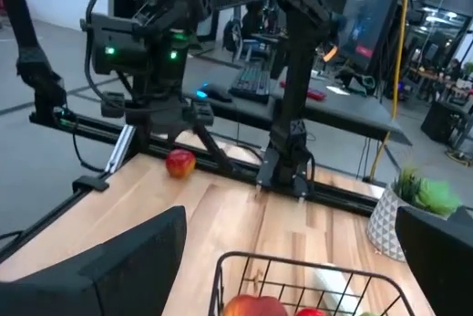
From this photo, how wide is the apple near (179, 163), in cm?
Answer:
About 6.3 cm.
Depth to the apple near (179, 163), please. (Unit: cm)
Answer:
About 64.5 cm.
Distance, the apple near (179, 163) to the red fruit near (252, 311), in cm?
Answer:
About 44.3 cm.
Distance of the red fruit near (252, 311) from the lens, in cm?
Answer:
About 26.4 cm.
